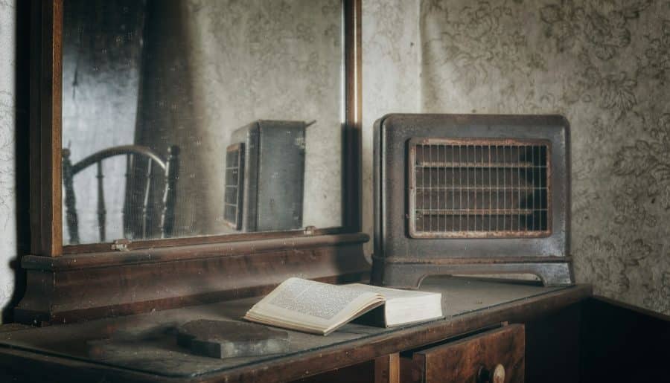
camera-to-open book distance: 1.34 meters.
